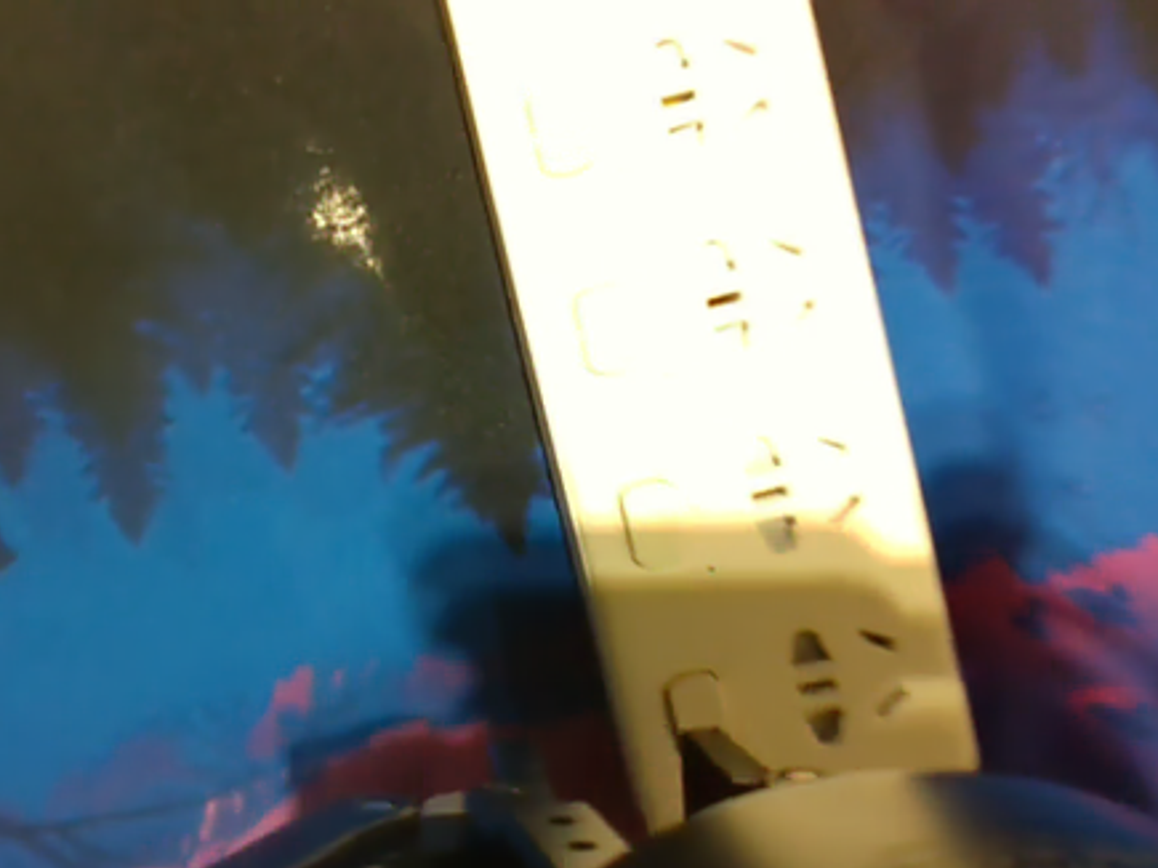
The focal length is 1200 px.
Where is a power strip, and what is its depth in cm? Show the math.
Location: (648, 102)
Edges: (545, 421), (885, 344)
Size in the image = √((885 − 545)² + (421 − 344)²) = 349 px
True size ≈ 7.2 cm
Distance from the camera = focal length × true size ÷ size in the image = 1200 × 7.2 ÷ 349 = 24.8 cm
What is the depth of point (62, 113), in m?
0.28
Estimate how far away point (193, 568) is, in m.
0.28
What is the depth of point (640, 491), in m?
0.25
